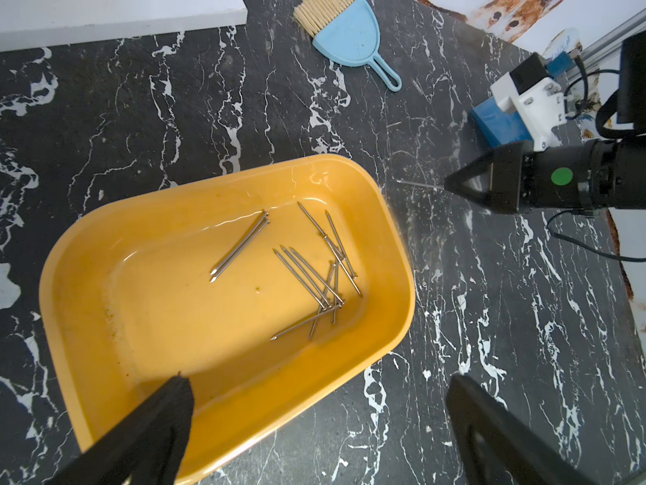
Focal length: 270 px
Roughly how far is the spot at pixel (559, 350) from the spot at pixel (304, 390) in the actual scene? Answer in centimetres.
41.1cm.

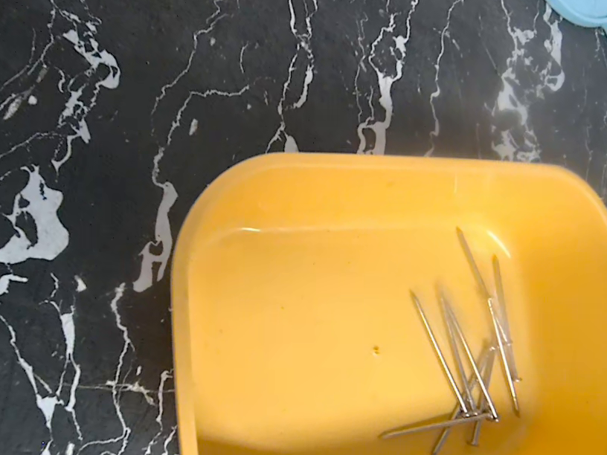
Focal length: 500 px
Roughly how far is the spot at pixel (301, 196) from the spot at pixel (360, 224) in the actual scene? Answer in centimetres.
5.7cm.

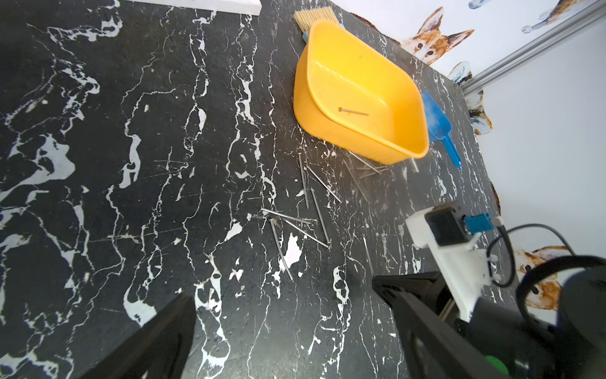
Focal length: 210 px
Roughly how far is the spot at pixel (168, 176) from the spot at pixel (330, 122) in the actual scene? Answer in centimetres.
19.4cm.

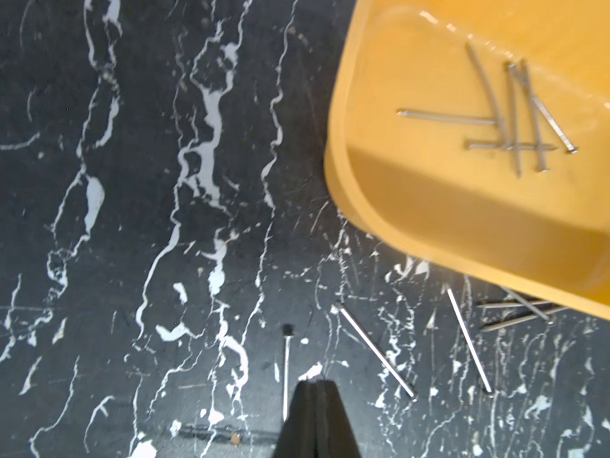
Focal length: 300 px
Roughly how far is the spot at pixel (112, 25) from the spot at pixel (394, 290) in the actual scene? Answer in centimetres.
21.3cm.

